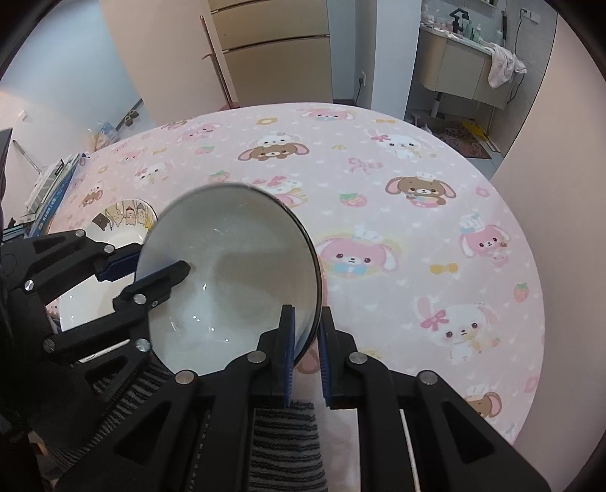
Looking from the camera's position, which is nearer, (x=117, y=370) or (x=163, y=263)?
(x=117, y=370)

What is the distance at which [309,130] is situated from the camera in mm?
323

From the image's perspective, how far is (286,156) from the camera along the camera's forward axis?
0.297 meters

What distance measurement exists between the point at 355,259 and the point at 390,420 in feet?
0.591

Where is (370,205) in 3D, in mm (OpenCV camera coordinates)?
(76, -53, 249)

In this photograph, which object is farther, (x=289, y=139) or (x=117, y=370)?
(x=289, y=139)

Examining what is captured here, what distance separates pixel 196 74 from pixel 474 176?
164.7cm

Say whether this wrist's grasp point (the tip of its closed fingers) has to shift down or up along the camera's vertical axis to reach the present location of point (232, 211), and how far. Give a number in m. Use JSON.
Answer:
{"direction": "up", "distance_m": 0.060}

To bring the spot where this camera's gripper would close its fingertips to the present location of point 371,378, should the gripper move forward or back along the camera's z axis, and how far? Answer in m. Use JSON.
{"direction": "back", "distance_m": 0.063}

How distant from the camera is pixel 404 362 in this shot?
0.567ft

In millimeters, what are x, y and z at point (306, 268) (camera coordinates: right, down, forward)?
(2, 8, 119)

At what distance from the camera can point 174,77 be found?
1.105m

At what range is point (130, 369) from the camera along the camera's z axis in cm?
7.0

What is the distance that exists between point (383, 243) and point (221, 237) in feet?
0.523

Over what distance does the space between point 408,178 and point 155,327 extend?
0.308m

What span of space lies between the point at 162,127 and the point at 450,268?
59.1cm

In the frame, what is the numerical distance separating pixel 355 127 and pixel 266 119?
0.500 ft

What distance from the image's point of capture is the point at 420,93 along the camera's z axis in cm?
135.4

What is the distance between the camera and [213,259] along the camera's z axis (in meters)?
0.144

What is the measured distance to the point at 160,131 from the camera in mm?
393

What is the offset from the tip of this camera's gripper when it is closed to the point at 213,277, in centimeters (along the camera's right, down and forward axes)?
(-5.9, -2.0, 1.6)

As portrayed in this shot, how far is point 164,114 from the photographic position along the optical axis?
1399 millimetres

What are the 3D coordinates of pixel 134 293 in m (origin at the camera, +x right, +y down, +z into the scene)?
(-0.092, 0.022, 0.103)

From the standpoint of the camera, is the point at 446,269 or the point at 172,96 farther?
the point at 172,96

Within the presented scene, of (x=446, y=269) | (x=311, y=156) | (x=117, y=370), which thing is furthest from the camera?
(x=311, y=156)

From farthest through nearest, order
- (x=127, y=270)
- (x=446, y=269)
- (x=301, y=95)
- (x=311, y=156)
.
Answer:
1. (x=301, y=95)
2. (x=311, y=156)
3. (x=446, y=269)
4. (x=127, y=270)

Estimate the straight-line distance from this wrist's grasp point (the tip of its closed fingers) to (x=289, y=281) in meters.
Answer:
0.022
